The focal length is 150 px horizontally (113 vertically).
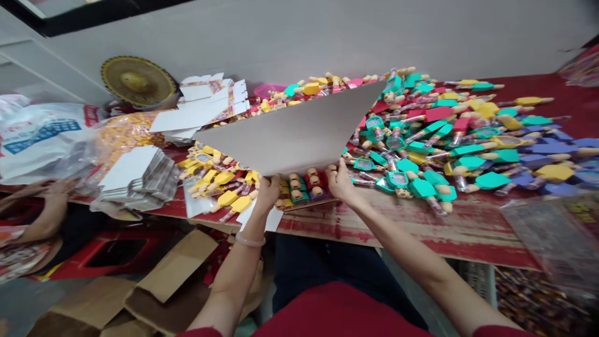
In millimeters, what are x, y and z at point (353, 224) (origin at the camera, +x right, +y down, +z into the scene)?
(183, 231, 461)

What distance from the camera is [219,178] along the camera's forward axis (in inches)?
22.44

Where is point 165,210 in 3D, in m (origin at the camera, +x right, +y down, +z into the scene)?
(-0.543, 0.230, 0.616)

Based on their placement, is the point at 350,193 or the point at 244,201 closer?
the point at 350,193

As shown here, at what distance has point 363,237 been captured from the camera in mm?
435

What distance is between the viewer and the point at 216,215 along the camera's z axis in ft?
1.800

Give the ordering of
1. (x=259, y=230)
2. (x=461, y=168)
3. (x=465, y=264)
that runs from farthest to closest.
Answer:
(x=465, y=264)
(x=461, y=168)
(x=259, y=230)

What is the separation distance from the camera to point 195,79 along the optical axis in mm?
894

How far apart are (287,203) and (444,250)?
450mm

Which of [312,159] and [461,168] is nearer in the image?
[312,159]

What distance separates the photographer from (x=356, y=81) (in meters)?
0.612

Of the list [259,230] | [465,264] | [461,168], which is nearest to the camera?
[259,230]

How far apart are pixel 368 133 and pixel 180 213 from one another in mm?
840

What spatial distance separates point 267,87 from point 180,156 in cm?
82.2

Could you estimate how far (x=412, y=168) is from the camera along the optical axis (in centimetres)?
52.8

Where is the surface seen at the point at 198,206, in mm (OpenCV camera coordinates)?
(-376, 193, 571)

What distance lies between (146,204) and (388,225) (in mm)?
797

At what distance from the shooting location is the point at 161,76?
102.1cm

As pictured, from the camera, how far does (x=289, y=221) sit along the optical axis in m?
0.499

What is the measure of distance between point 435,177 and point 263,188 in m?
0.537

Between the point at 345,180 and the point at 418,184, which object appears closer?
the point at 345,180

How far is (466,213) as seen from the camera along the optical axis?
444 mm

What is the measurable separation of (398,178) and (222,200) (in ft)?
2.081
